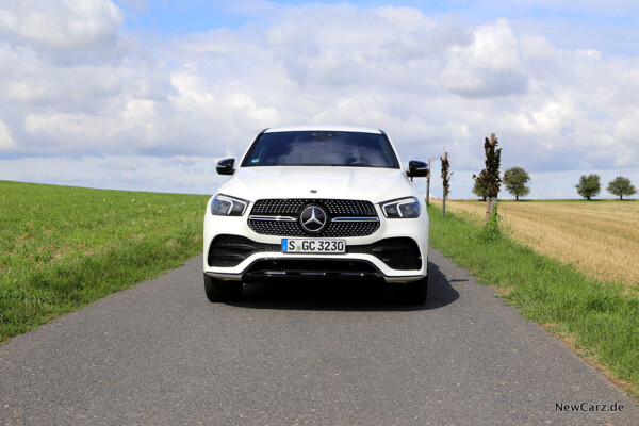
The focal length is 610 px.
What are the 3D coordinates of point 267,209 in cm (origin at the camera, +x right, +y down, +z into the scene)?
(-48, -3, 567)

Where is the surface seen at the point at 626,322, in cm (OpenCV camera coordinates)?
(256, 91, 510)

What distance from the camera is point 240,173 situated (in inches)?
260

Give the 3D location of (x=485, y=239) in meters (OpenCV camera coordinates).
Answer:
(3.58, 0.56, 13.25)

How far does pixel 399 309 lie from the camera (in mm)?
6078

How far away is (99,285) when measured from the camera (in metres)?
7.12

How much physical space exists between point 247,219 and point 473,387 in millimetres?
2743

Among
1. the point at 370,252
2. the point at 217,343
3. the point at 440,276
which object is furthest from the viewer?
the point at 440,276

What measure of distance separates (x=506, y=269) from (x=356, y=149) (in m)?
2.76

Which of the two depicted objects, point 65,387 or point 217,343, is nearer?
point 65,387

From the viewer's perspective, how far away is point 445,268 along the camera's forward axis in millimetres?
9297

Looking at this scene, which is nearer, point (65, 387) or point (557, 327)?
point (65, 387)

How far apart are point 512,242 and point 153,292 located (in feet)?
29.8

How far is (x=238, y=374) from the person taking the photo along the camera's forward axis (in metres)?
3.88

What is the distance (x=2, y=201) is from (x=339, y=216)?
2776cm

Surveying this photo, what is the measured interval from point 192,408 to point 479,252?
806 centimetres

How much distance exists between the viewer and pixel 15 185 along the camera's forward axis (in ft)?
168

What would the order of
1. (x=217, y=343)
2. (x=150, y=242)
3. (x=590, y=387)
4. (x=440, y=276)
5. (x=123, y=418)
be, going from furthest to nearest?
(x=150, y=242) > (x=440, y=276) > (x=217, y=343) > (x=590, y=387) > (x=123, y=418)

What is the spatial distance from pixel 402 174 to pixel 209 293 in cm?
240

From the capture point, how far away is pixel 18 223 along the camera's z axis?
1870cm

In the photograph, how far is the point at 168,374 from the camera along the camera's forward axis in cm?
386

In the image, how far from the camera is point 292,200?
566 centimetres

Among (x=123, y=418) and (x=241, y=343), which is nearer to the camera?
(x=123, y=418)
